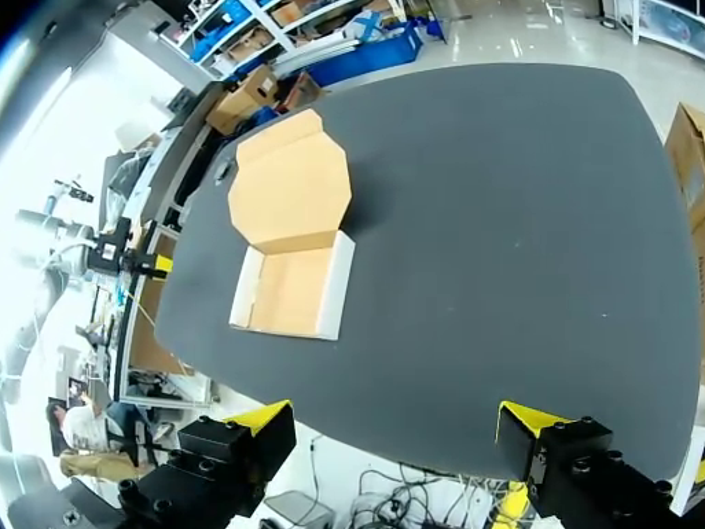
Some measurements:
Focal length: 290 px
<question>What is the distance between the camera and point 260,168 (millimeters)? Digits only.</question>
<answer>435</answer>
<question>What is the distance between the camera and point 432,138 (millimeters)? Digits only.</question>
<answer>430</answer>
<question>What is the distance between the camera and point 528,444 (millimeters)? Digits only.</question>
<answer>68</answer>
<question>What is the distance between the camera and point 485,411 (millimeters)? Digits only.</question>
<answer>248</answer>
<question>What is the distance between the camera and point 635,374 (millimeters)? Digits only.</question>
<answer>172</answer>
<question>What is the distance between the camera and point 231,125 (millimeters)? Digits only.</question>
<answer>2014</answer>
